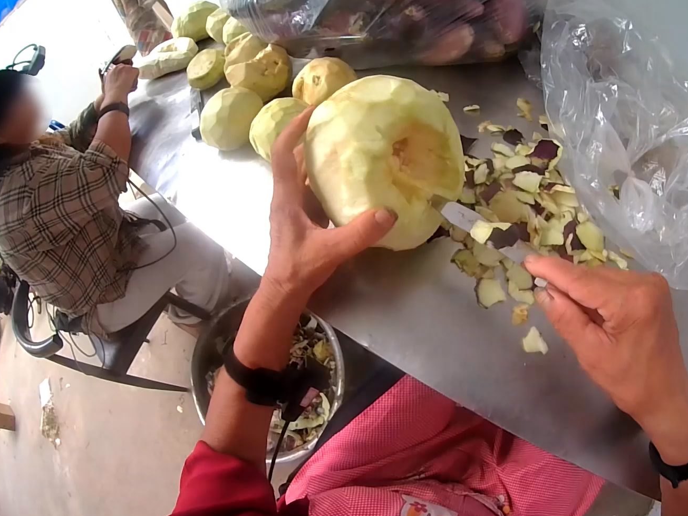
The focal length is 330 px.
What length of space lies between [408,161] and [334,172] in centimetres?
6.1

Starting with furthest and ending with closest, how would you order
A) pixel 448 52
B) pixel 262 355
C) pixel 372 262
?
1. pixel 448 52
2. pixel 372 262
3. pixel 262 355

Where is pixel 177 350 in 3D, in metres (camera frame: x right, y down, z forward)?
(-0.758, 0.389, 1.275)

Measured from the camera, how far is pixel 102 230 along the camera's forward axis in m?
0.607

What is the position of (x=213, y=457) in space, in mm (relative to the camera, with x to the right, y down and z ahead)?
(-131, 181, 245)

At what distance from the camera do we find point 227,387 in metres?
0.270

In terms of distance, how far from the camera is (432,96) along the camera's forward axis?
0.214 meters

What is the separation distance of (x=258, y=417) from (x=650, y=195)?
43.9cm

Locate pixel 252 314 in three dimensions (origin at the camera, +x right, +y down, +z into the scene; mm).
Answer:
(-78, 47, 265)

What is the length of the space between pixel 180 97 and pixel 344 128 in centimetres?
60.8

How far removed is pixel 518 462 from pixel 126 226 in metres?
1.018

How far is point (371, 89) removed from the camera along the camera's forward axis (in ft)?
0.685

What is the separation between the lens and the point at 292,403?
306 millimetres

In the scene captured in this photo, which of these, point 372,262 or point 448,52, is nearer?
point 372,262

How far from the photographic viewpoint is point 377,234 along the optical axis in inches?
8.66

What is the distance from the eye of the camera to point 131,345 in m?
0.828

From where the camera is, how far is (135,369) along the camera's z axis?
1280 millimetres

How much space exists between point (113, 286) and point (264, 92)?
635 millimetres

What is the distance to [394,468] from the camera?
1.115 ft

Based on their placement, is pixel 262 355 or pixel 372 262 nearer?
pixel 262 355

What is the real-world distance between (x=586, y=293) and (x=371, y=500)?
0.915 ft

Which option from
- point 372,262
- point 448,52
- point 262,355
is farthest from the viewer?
point 448,52
